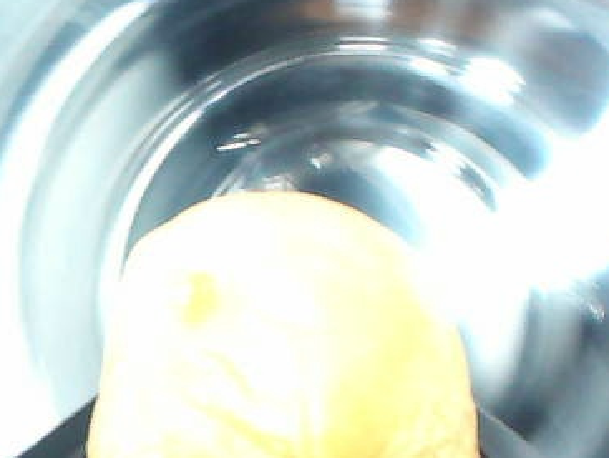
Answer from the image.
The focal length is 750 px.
Tell me which of the spot at (223, 97) and the potato near (287, 410) is more distant from the lens. the spot at (223, 97)
Could you tell me how far apart the potato near (287, 410) and the spot at (462, 73) really are, in centimeters? 23.3 cm
is the spot at (199, 123) more distant from the lens than the spot at (347, 448)
Reply YES or NO. YES
Estimate, in the real 3D scene, the distance from the spot at (347, 448) to the spot at (223, 97). [centimeters] 24.3 cm
The spot at (395, 193) is further than the spot at (477, 428) by how much, in centimeters? 21.1 cm
The spot at (199, 123) is how far from the spot at (477, 428), in centimeters? 23.0 cm
